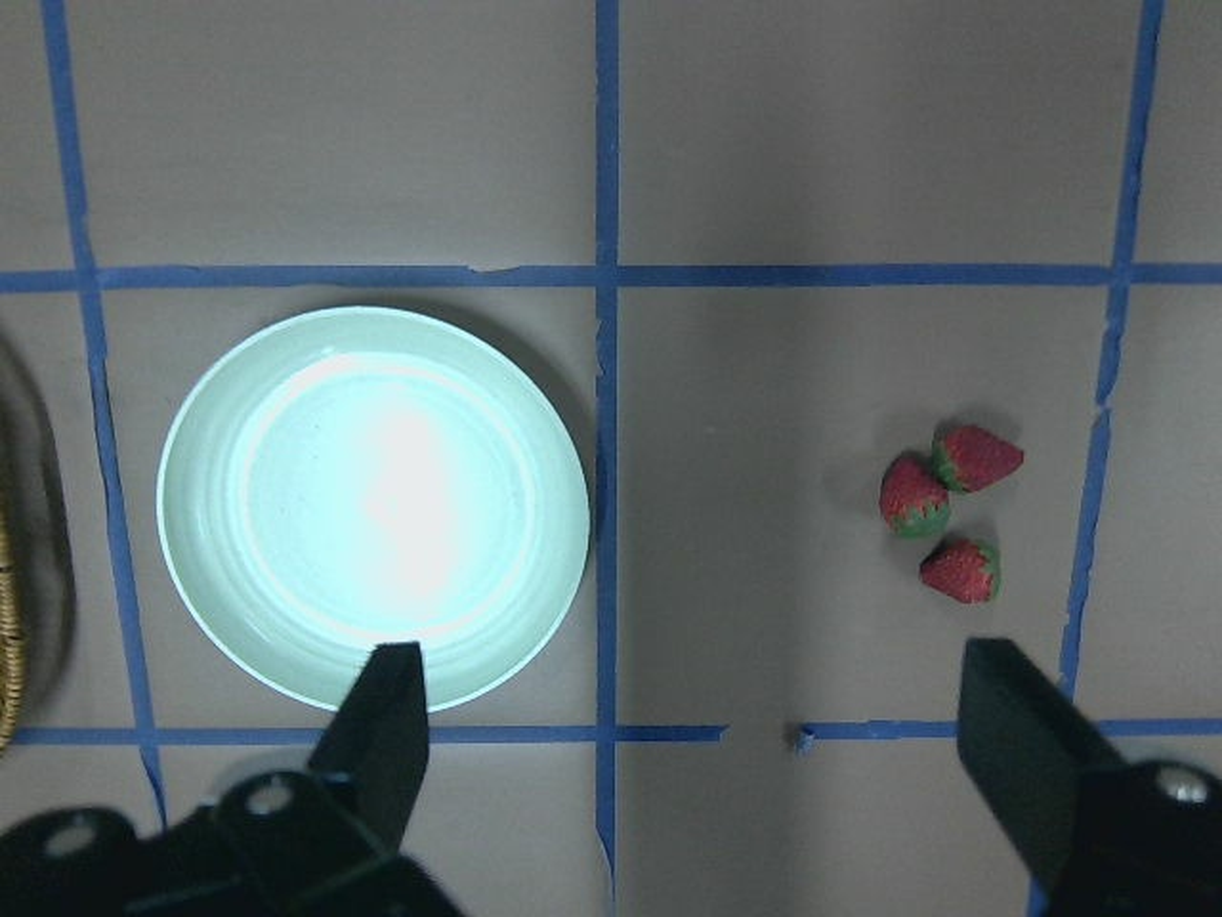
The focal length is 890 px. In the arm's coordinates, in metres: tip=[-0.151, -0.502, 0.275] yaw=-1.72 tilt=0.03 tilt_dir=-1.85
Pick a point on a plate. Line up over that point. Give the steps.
Plate: at (371, 482)
Spot straight below the gripper: (644, 416)
Error right in the picture: about -0.130 m
Error up in the picture: about -0.028 m
Picture right, in the arm's axes = (cos(yaw), sin(yaw)) = (cos(-1.72), sin(-1.72)) = (-0.149, -0.989)
Picture up, in the arm's axes = (-sin(yaw), cos(yaw)) = (0.989, -0.149)
Move = error right * picture right + error up * picture up = -0.130 * (-0.149, -0.989) + (-0.028) * (0.989, -0.149) = (-0.008, 0.133) m
New position = tip + move = (-0.151, -0.502) + (-0.008, 0.133) = (-0.159, -0.369) m
Length of the move = sqrt((-0.008)^2 + 0.133^2) = 0.133 m
Lined up already (within 0.02 m)? 0.133 >= 0.02, so no
